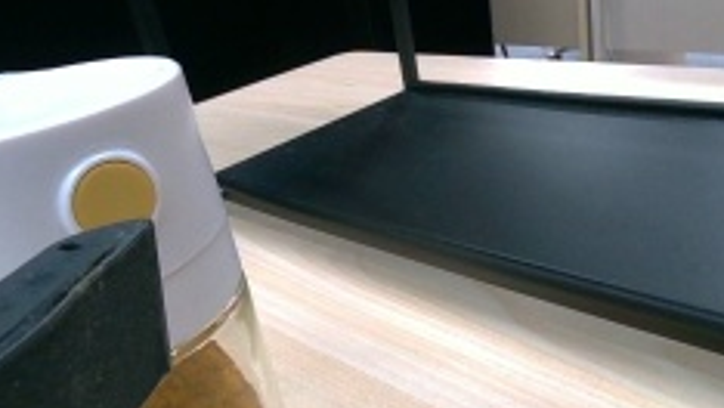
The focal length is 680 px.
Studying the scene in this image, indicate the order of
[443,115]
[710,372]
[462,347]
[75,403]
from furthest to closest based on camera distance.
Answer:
[443,115]
[462,347]
[710,372]
[75,403]

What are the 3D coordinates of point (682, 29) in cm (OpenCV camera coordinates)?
(80.7, -44.0, 161.5)

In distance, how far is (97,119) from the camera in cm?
11.2

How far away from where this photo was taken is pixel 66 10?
1.38 meters

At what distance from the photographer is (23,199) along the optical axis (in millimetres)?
107

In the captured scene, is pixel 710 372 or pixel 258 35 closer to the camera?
pixel 710 372

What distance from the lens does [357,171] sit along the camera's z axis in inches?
16.49

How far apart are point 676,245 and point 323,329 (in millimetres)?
155

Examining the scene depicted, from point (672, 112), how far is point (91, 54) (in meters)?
1.29

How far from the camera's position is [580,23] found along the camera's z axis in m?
1.79

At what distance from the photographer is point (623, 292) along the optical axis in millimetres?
255

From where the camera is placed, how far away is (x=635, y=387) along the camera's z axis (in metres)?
0.21

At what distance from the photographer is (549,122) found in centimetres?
43.7

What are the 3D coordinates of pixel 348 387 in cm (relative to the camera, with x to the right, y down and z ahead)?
(-0.4, 6.7, 24.6)

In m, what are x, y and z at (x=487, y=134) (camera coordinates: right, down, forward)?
(0.083, -0.046, 0.437)

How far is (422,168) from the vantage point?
405mm

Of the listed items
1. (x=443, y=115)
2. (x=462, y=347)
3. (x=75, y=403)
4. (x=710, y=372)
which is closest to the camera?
(x=75, y=403)

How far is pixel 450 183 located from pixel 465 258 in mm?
82

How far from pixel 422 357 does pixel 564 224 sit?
0.344 ft

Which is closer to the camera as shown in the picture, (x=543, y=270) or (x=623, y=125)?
(x=543, y=270)

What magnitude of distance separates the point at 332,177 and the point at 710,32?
1500 millimetres

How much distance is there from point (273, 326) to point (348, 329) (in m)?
0.04

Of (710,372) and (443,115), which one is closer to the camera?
(710,372)
